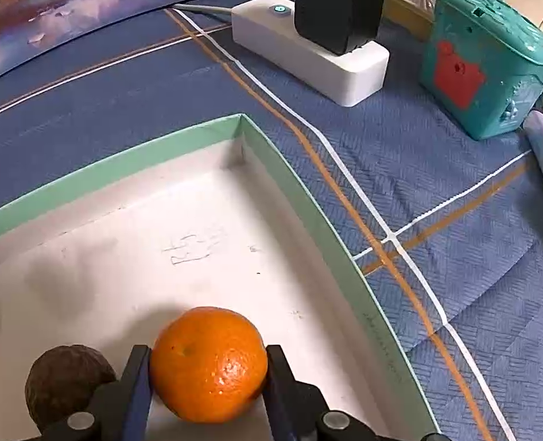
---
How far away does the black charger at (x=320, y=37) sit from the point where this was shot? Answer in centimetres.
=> 20
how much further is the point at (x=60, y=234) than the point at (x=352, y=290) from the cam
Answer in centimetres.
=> 3
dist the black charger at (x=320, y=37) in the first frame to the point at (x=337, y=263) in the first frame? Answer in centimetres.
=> 15
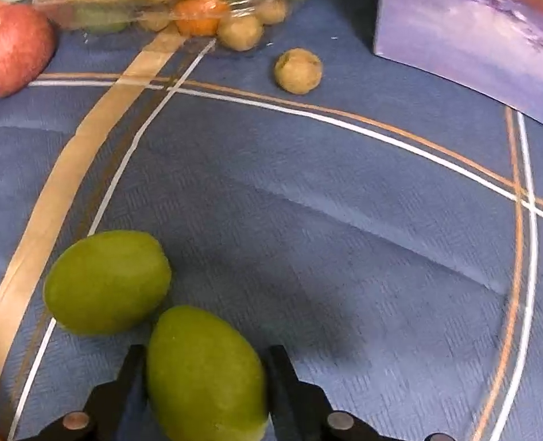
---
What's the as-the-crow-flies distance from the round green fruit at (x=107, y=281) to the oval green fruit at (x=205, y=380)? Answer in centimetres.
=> 5
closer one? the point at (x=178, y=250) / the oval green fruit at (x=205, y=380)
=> oval green fruit at (x=205, y=380)
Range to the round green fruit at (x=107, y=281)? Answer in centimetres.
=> 11
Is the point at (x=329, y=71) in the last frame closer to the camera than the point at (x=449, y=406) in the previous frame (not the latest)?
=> No.
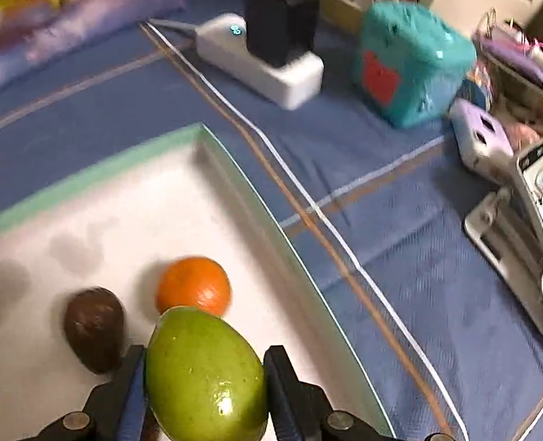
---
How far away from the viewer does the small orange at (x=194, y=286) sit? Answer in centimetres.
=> 16
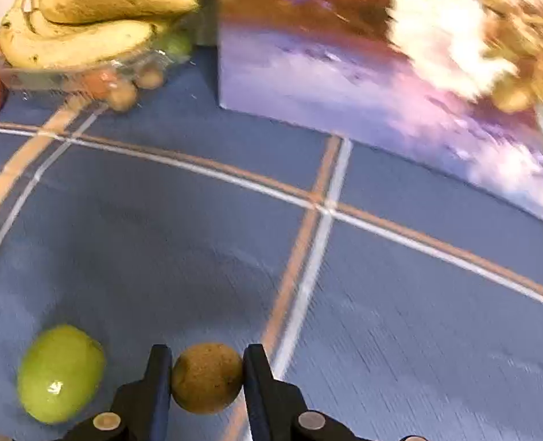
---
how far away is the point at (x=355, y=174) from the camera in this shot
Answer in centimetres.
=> 24
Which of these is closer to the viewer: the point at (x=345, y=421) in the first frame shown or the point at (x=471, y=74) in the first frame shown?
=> point at (x=345, y=421) in the first frame shown
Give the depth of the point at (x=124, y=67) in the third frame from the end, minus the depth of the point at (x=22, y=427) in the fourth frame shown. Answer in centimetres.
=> 7
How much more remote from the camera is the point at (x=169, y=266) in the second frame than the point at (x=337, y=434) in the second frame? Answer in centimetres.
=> 6
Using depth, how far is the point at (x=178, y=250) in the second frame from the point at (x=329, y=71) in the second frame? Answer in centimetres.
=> 13
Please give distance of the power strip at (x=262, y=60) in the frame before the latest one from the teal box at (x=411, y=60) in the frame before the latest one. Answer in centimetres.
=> 12
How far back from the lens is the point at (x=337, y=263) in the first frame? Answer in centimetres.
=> 13
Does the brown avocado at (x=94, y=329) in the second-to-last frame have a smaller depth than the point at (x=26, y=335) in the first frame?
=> No.
